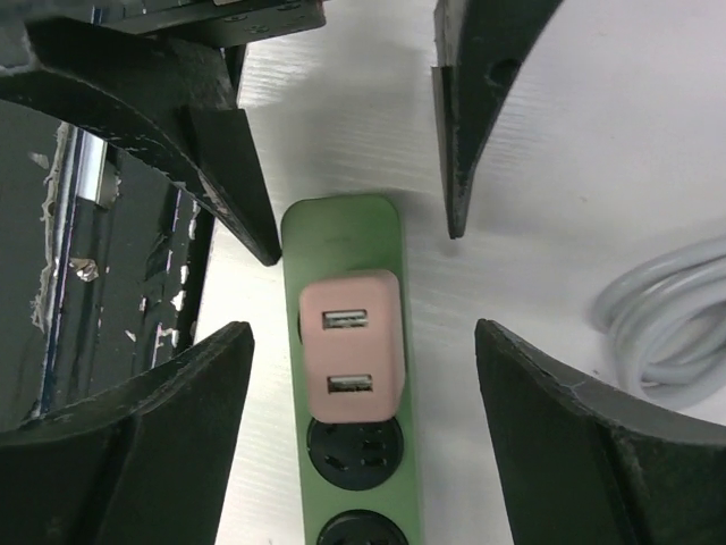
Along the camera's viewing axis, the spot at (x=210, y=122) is 14.9 centimeters out.
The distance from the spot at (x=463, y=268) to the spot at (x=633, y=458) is 14.6 centimeters.
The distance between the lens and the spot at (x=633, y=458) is 6.1 centimeters.
